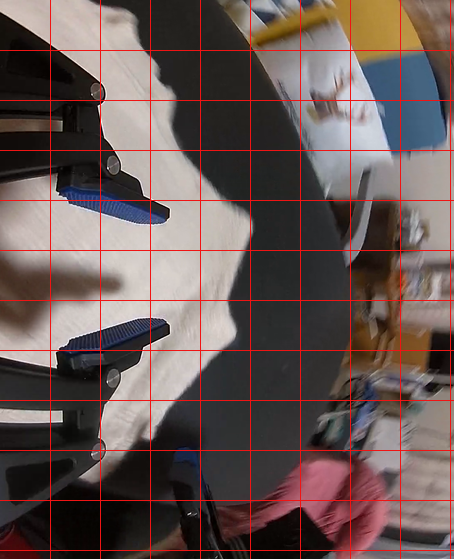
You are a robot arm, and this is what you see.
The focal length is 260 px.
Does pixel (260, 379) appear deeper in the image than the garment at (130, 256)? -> Yes.
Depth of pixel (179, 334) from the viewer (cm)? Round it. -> 21
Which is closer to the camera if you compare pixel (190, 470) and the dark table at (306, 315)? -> pixel (190, 470)
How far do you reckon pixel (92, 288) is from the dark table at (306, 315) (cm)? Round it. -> 33
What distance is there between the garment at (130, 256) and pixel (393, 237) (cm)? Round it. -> 116
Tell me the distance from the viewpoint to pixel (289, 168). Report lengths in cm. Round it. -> 35
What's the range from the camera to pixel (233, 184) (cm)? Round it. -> 27
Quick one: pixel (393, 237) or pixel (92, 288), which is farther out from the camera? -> pixel (393, 237)
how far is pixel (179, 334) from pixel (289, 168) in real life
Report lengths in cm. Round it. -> 28
